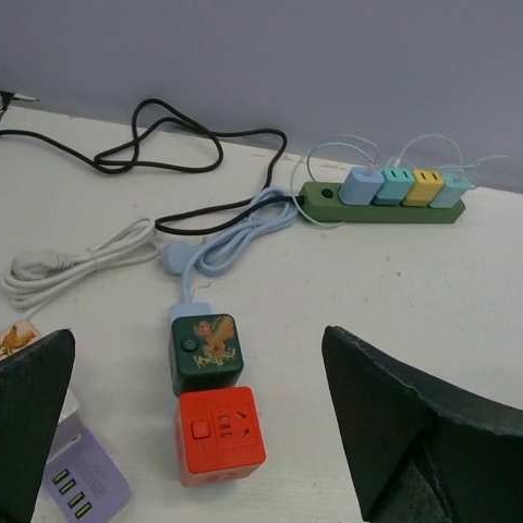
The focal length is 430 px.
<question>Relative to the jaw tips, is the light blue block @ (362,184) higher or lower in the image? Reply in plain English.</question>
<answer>In the image, the light blue block @ (362,184) appears higher than the jaw tips.</answer>
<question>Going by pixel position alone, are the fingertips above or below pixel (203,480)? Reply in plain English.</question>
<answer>In the shot, the fingertips are above pixel (203,480).</answer>
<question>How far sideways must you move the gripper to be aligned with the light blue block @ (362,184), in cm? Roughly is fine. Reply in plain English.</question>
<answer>The arm's lateral step to align the jaws with the light blue block @ (362,184) is 19 cm right.</answer>
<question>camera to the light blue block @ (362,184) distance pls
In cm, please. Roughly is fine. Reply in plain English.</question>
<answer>In camera coordinates, the light blue block @ (362,184) has a depth of 53 cm.</answer>
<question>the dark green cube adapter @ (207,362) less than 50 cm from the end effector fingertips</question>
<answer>Yep</answer>
